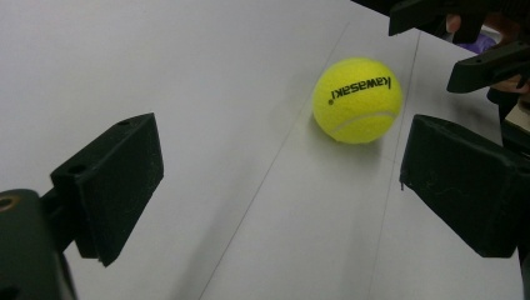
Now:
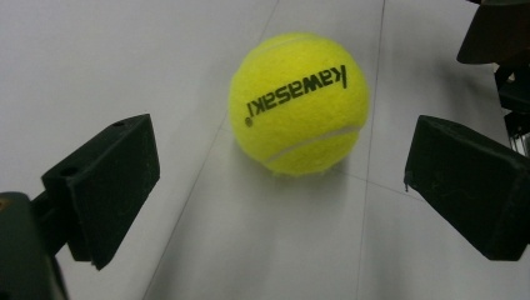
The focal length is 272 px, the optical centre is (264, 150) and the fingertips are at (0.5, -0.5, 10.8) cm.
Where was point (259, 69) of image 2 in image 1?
[340, 73]
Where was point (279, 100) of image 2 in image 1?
[352, 90]
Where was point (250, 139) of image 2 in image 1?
[329, 113]
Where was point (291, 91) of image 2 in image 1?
[359, 86]
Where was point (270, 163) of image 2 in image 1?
[338, 130]
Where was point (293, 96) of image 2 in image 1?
[360, 88]
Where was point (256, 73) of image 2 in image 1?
[339, 75]
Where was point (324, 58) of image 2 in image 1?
[379, 71]
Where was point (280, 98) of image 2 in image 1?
[353, 89]
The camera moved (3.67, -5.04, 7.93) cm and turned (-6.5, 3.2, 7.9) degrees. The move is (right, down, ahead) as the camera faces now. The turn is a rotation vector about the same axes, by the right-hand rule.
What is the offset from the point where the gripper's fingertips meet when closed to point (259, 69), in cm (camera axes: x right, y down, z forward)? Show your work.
Same point in image 1: (340, 73)
Lens distortion: small
With the camera's turn undone = (340, 73) rotated by (6.5, -3.2, -7.9) degrees = (313, 31)
Parallax in x = 313 - 259 = 54 px
Pixels from centre = 313 - 264 = 49 px
Depth = (focal length × move right - pixels from centre × move ahead) / parallax = (272 × 3.67 - 49 × 7.93) / 54 = (998.24 - 388.57) / 54 = 609.67 / 54 = 11.3 cm
Right of the camera = (x - centre x) × depth / focal length = (259 - 264) × 11.3 / 272 = -0.2 cm
Down from the camera = (y - centre y) × depth / focal length = (69 - 150) × 11.3 / 272 = -3.4 cm
From the fingertips = (right, down, depth) - fingertips = (-0.2, -3.4, 11.3) - (0.5, -0.5, 10.8) = (-0.7, -2.9, 0.5) cm
Would the fingertips close on that exact spot? no
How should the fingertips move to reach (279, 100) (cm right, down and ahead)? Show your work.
Same point in image 1: (352, 90)
Lens distortion: small
With the camera's turn undone = (352, 90) rotated by (6.5, -3.2, -7.9) degrees = (327, 47)
Parallax in y = 47 - 100 = -53 px
Pixels from centre = 47 - 150 = -103 px
Depth = (focal length × move down - pixels from centre × move ahead) / parallax = (272 × (-5.04) - (-103) × 7.93) / (-53) = (-1370.88 - (-816.79)) / (-53) = -554.09 / (-53) = 10.5 cm
Right of the camera = (x - centre x) × depth / focal length = (279 - 264) × 10.5 / 272 = 0.6 cm
Down from the camera = (y - centre y) × depth / focal length = (100 - 150) × 10.5 / 272 = -1.9 cm
From the fingertips = (right, down, depth) - fingertips = (0.6, -1.9, 10.5) - (0.5, -0.5, 10.8) = (0.1, -1.4, -0.3) cm
Would the fingertips close on that exact spot? maybe
